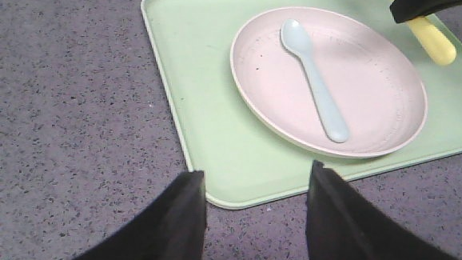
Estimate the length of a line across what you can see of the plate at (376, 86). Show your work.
Real size ~ 19.3 cm
Opposite edges: (235, 36), (421, 129)
Apparent size = sqrt((421 - 235)**2 + (129 - 36)**2) = 208 px
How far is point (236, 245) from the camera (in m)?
0.28
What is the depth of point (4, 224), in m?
0.26
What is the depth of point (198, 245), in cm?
10.8
